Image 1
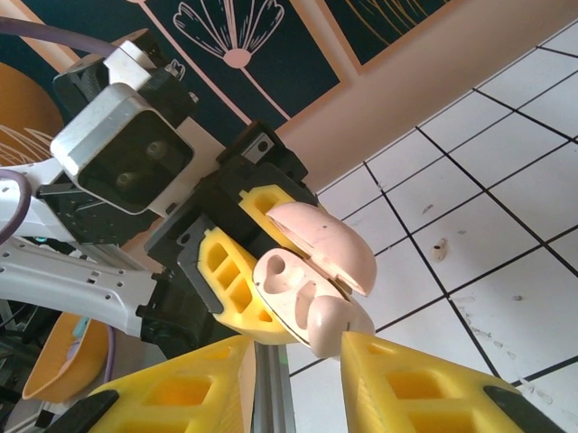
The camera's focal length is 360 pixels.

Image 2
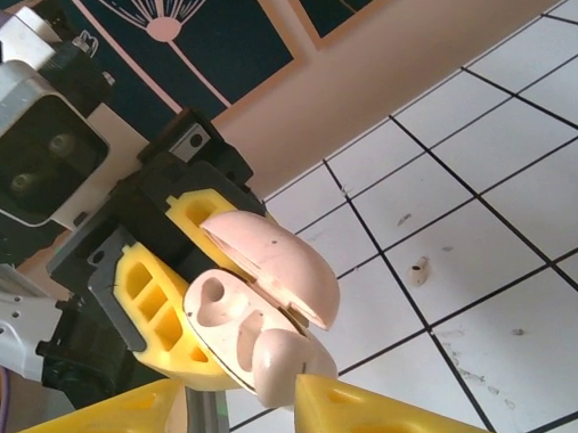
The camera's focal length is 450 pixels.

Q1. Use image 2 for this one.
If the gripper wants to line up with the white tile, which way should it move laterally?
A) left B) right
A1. B

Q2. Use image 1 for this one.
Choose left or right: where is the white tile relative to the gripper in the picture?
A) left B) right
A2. B

